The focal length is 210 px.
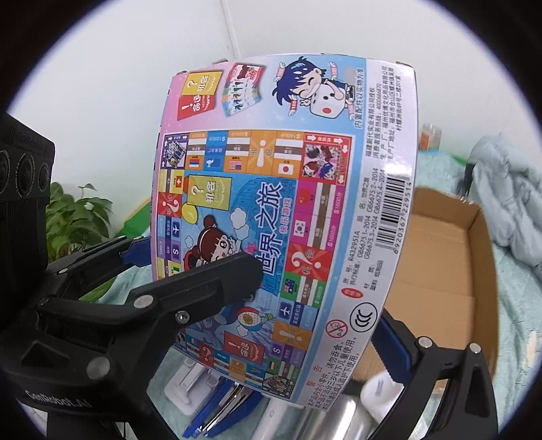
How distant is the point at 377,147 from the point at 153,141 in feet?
2.732

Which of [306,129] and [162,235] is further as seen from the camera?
[162,235]

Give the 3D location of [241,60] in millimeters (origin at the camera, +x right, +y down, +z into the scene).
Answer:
(-17, -94, 83)

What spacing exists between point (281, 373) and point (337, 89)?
147 millimetres

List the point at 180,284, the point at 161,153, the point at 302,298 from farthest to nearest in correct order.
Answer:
1. the point at 161,153
2. the point at 302,298
3. the point at 180,284

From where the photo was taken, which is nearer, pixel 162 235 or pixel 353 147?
pixel 353 147

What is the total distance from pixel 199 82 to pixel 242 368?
0.176 meters

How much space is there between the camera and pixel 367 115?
0.068 m

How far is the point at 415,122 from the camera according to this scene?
6.0 cm

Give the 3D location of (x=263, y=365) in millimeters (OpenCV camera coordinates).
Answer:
(-5, 76, 104)

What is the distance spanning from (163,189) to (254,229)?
67 mm

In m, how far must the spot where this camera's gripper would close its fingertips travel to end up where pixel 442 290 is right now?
0.299

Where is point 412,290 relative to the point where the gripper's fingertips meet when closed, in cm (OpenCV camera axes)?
(21.6, 5.2, 13.4)

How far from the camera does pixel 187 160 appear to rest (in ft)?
0.340

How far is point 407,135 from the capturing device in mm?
63

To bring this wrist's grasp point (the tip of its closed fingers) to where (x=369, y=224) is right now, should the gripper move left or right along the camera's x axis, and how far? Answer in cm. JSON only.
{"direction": "right", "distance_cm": 3.7}

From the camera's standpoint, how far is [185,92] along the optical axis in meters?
0.098

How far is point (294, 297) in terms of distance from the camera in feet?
0.300

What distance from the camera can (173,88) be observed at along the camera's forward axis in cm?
10.1

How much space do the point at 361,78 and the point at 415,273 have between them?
1.045ft

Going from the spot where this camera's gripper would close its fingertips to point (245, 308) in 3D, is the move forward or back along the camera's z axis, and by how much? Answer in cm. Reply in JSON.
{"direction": "back", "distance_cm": 2.7}

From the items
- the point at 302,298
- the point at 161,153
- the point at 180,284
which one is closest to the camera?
the point at 180,284

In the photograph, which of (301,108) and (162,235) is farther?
(162,235)

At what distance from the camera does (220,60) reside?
27.18 inches

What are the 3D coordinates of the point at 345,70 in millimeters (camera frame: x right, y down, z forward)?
(32, -72, 67)

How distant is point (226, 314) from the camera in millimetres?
108

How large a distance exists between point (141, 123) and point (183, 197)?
0.744m
